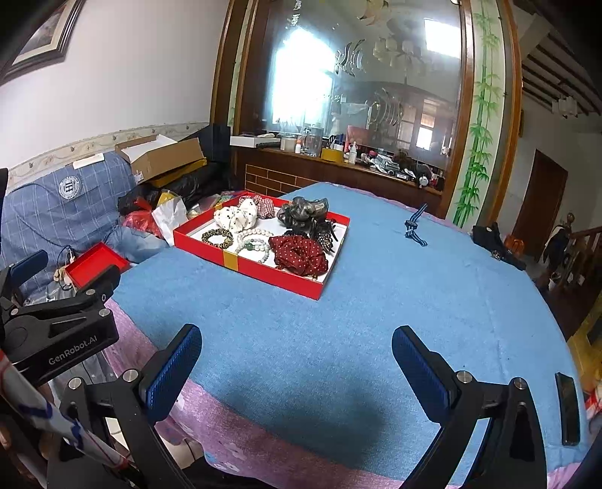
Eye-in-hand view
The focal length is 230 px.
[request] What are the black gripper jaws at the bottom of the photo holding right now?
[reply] Nothing, they're open and empty.
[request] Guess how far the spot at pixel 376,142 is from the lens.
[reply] 40.7 inches.
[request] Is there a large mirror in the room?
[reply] Yes, on the far wall.
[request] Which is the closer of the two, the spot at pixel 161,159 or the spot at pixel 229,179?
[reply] The spot at pixel 161,159.
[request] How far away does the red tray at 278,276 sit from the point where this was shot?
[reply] 12.4 inches.
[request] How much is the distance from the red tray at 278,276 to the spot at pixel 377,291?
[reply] 6.2 inches.
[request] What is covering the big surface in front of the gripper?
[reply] It is covered with a blue cloth that has a pinkish-purple edge.
